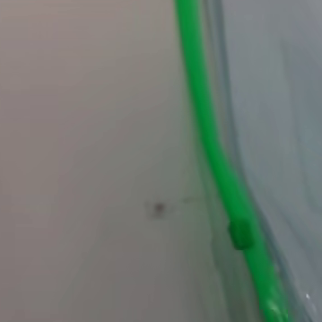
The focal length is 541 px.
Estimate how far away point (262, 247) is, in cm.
22.9
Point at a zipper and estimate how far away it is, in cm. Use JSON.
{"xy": [216, 162], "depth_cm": 23.0}
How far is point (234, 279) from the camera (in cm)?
21.4
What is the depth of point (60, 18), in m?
0.20
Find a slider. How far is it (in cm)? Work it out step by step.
Pixel: (240, 234)
Endpoints: (236, 220), (244, 249)
Apparent size = √((244 - 236)² + (249 - 220)²) = 30 px
Physical size ≈ 1.3 cm
Depth = focal length × physical size / apparent size = 541 × 1.3 / 30 = 23.4 cm
